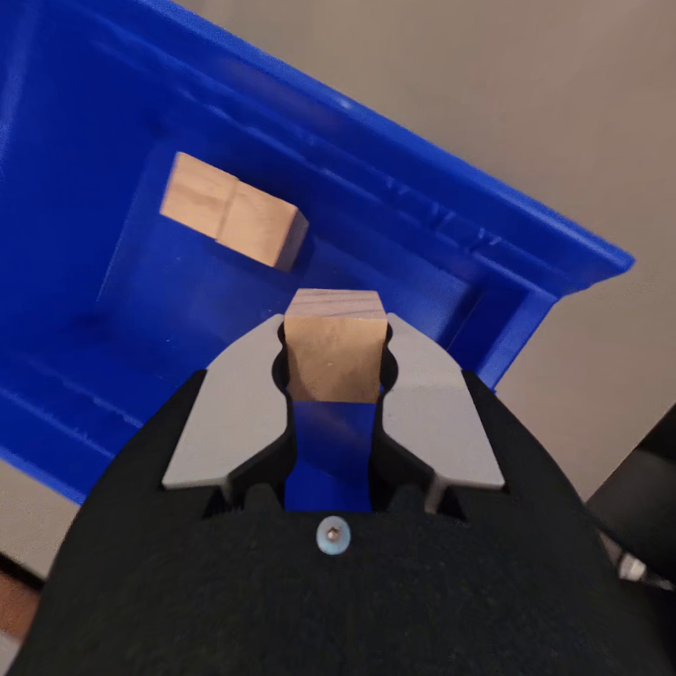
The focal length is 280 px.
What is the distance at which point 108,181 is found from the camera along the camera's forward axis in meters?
0.194

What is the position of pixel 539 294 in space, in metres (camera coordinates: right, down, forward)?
(0.109, -0.023, 0.153)

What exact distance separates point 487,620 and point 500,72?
265mm

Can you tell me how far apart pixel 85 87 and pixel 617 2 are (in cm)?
31.3

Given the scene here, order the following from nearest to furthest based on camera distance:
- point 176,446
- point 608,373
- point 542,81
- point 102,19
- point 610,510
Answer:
point 176,446 < point 102,19 < point 542,81 < point 608,373 < point 610,510

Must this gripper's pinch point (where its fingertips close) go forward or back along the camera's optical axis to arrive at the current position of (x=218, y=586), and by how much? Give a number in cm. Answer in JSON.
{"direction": "back", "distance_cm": 10.0}

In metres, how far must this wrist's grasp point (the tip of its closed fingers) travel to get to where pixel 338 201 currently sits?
0.087

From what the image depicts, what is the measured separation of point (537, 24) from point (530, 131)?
5.9 centimetres

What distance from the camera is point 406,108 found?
18.9 cm

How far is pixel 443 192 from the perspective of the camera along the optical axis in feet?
0.381

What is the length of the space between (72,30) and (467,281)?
0.838ft

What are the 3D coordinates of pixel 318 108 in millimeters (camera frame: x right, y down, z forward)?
(-7, -87, 107)

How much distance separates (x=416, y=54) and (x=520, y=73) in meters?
0.067

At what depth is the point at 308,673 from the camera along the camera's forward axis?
0.036m

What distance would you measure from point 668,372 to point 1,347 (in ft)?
1.480

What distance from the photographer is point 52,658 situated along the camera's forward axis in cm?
4.0

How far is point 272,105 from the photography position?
0.122 meters

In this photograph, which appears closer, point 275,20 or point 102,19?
point 102,19

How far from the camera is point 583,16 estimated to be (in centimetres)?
17.1

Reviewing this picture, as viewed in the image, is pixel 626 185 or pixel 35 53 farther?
pixel 626 185

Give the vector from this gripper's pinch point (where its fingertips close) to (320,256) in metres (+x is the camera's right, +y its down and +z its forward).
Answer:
(-0.011, -0.051, 0.065)

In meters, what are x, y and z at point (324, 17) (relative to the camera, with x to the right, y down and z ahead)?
(-0.009, -0.210, 0.185)

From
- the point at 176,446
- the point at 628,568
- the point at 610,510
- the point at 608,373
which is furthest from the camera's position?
the point at 628,568

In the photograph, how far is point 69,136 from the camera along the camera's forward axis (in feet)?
0.536

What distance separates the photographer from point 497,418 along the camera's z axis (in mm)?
75

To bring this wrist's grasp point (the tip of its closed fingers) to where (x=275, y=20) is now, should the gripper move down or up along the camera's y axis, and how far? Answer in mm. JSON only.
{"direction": "up", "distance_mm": 201}

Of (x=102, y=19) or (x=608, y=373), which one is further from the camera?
(x=608, y=373)
